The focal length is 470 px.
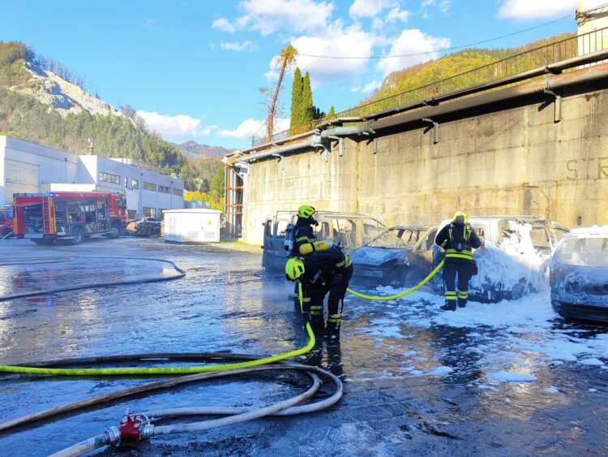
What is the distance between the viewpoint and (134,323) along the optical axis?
7.07m

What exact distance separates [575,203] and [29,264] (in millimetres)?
17146

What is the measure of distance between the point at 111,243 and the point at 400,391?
1104 inches

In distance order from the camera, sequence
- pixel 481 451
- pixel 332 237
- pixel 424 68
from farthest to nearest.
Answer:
pixel 424 68 → pixel 332 237 → pixel 481 451

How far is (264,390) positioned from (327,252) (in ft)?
6.98

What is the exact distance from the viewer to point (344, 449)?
3035 mm

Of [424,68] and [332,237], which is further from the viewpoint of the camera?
[424,68]

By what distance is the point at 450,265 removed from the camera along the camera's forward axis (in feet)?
25.2

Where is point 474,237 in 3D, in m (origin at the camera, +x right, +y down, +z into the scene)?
(2.76, 0.14, 7.57)

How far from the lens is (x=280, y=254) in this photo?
493 inches

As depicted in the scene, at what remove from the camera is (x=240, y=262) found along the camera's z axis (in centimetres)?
1788

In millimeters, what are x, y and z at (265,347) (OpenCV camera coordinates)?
(-461, 1426, 5594)

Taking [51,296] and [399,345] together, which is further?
[51,296]

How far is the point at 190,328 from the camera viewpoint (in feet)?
22.1

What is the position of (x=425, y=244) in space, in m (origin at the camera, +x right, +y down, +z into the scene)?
(2.53, 0.34, 9.76)

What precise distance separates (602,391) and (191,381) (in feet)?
11.9

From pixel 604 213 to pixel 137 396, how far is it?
11.8m

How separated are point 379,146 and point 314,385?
52.3ft

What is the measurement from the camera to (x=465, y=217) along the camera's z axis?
25.5ft

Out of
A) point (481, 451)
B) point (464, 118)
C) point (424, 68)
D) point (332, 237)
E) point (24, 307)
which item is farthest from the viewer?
point (424, 68)

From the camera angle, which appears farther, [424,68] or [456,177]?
[424,68]

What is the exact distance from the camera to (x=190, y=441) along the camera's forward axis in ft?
10.3

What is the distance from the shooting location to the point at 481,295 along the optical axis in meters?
8.02
